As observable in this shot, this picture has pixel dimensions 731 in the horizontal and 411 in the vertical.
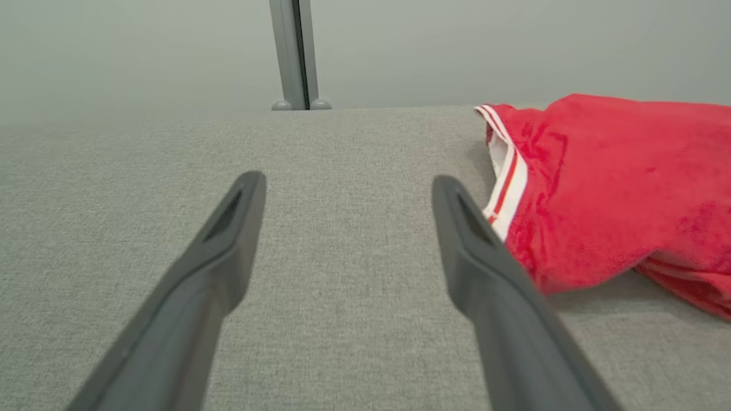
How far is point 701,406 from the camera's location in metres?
0.21

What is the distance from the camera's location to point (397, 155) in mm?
369

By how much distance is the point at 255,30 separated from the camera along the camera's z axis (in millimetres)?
682

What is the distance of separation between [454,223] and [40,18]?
879 mm

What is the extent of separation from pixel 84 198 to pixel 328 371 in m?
0.25

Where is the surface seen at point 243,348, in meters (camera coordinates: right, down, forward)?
(-0.064, 0.074, 0.227)

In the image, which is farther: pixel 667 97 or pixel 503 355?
pixel 667 97

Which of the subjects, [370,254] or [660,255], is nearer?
[660,255]

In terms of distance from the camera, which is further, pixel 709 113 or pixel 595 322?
pixel 709 113

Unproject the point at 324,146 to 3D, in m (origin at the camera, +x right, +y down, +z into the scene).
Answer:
(-0.039, -0.054, 0.388)

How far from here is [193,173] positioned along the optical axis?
0.35 m

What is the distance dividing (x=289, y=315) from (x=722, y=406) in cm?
21.5

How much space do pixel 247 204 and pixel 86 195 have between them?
31.4 centimetres

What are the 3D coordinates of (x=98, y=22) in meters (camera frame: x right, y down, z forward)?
(-0.456, -0.309, 0.674)

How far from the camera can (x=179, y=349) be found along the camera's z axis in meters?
0.07

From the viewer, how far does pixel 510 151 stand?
0.28 meters

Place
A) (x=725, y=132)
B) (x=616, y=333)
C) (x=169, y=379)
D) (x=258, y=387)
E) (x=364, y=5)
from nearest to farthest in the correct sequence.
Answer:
(x=169, y=379) < (x=258, y=387) < (x=616, y=333) < (x=725, y=132) < (x=364, y=5)

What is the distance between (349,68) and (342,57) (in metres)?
0.02

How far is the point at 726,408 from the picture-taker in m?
0.20

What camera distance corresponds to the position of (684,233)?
0.22 metres

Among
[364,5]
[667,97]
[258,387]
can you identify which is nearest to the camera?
[258,387]

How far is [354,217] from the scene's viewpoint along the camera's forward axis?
302 millimetres
